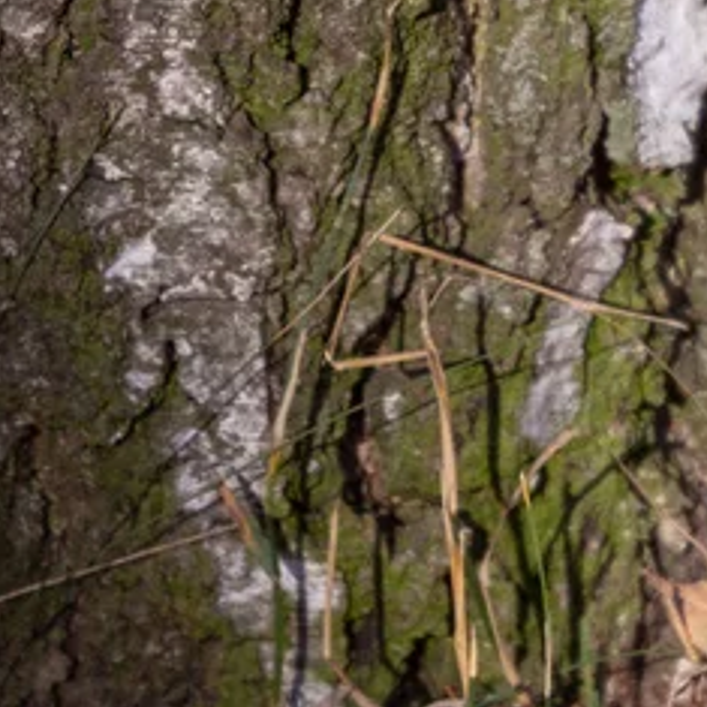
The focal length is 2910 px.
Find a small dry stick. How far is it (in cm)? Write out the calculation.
Location: (449, 500)
Edges: (422, 296), (467, 699)
Span in pixels = sqrt((467 - 422)**2 + (699 - 296)**2) = 406 px
True span ~ 9.9 cm
Distance from the camera = focal length * true span / span in pixels = 2910 * 9.9 / 406 = 71.0 cm
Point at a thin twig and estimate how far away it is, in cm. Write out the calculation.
Location: (534, 287)
Edges: (377, 239), (687, 329)
Span in pixels = sqrt((687 - 377)**2 + (329 - 239)**2) = 323 px
True span ~ 8.1 cm
Distance from the camera = focal length * true span / span in pixels = 2910 * 8.1 / 323 = 73.0 cm
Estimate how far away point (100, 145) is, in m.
0.713
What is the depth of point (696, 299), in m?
0.754
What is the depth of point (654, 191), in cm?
74.0
